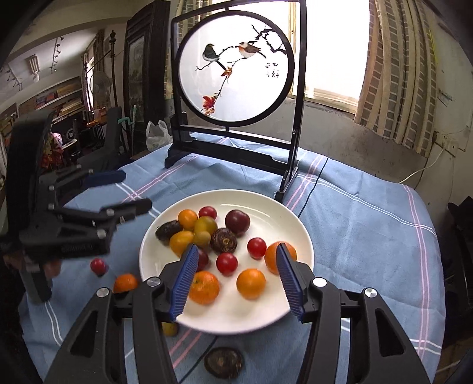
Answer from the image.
Is the smooth red fruit at (227, 263) narrow enough for the jaws at an opening of 4 centimetres?
(A) Yes
(B) No
Answer:
(A)
In camera terms, the target is the plate at (232, 315): what left/right, up/down and forward/back move should the orange at (204, 291) make to get there?
(A) left by 3.3 centimetres / down by 3.5 centimetres / forward by 0.1 centimetres
(B) right by 3.3 centimetres / up by 3.5 centimetres / forward by 0.1 centimetres
(C) right by 3.3 centimetres / down by 3.5 centimetres / forward by 0.1 centimetres
(D) left by 3.3 centimetres / up by 3.5 centimetres / forward by 0.1 centimetres
Answer:
(C)
